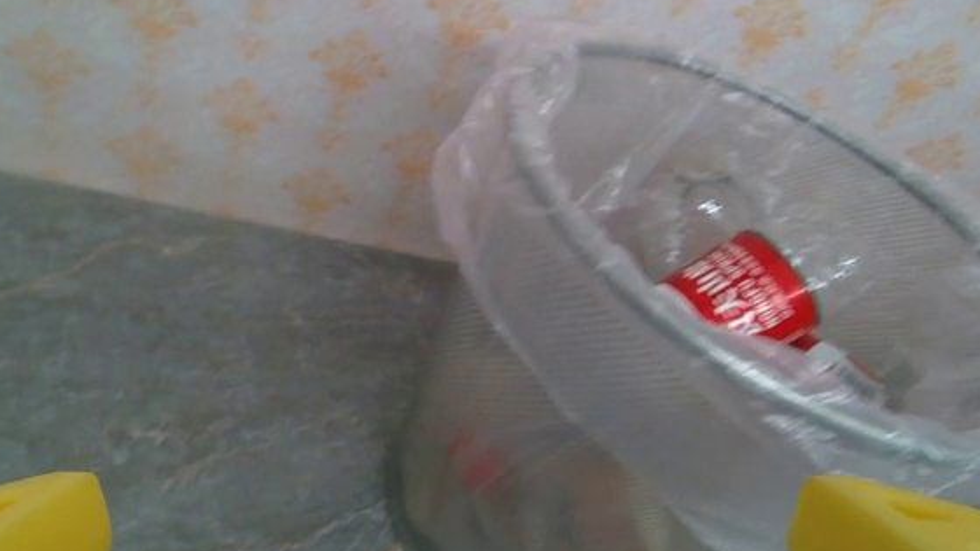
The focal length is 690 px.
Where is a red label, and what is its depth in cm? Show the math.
Location: (741, 285)
Edges: (707, 253), (793, 338)
Apparent size = sqrt((793 - 707)^2 + (338 - 253)^2) = 121 px
True size ≈ 5.6 cm
Distance = focal length * true size / apparent size = 690 * 5.6 / 121 = 31.9 cm
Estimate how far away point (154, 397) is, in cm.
44.6
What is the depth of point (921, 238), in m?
0.358
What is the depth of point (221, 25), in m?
0.492
